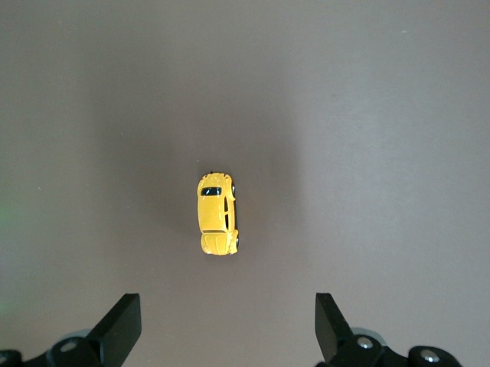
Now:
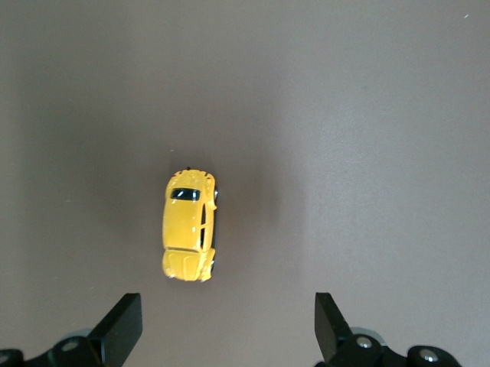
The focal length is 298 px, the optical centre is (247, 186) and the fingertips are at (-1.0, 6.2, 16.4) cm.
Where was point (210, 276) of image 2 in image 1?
[236, 250]
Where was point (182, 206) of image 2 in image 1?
[210, 200]
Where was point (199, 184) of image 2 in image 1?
[220, 183]
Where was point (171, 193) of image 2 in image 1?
[201, 192]
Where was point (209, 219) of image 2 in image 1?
[231, 208]
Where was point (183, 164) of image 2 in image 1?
[208, 168]
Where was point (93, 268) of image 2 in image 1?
[152, 254]
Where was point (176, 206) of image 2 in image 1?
[206, 200]
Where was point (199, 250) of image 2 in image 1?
[225, 230]
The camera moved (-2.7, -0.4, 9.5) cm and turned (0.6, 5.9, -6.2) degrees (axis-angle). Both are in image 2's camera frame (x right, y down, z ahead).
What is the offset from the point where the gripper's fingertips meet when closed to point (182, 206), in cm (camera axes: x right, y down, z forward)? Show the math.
In image 1: (210, 200)
Lens distortion: small
Without the rotation = (210, 200) rotated by (-0.6, -5.9, 6.2) degrees = (177, 198)
Parallax in y = 198 - 206 = -8 px, too small to triangulate
Depth by eye ≈ 25.5 cm
Right of the camera = (x - centre x) * depth / focal length = (182 - 247) * 25.5 / 298 = -5.6 cm
Down from the camera = (y - centre y) * depth / focal length = (206 - 186) * 25.5 / 298 = 1.7 cm
Offset = (right, down, depth) - fingertips = (-5.6, 1.7, 25.5) - (-1.0, 6.2, 16.4) = (-4.6, -4.5, 9.1) cm
If I closed now, would that point be between the fingertips? no
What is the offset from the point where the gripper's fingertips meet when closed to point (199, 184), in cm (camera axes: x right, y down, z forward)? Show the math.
In image 1: (220, 183)
Lens distortion: small
Without the rotation = (220, 183) rotated by (-0.6, -5.9, 6.2) degrees = (189, 181)
Parallax in x = 189 - 199 = -10 px
Pixels from centre = 189 - 247 = -58 px
Depth = (focal length * move right - pixels from centre * move ahead) / parallax = (298 * (-2.7) - (-58) * 9.5) / (-10) = (-804.6 - (-551)) / (-10) = -253.6 / (-10) = 25.4 cm
Right of the camera = (x - centre x) * depth / focal length = (199 - 247) * 25.4 / 298 = -4.1 cm
Down from the camera = (y - centre y) * depth / focal length = (184 - 186) * 25.4 / 298 = -0.2 cm
Offset = (right, down, depth) - fingertips = (-4.1, -0.2, 25.4) - (-1.0, 6.2, 16.4) = (-3.1, -6.4, 9.0) cm
If I closed now, would that point be between the fingertips? no
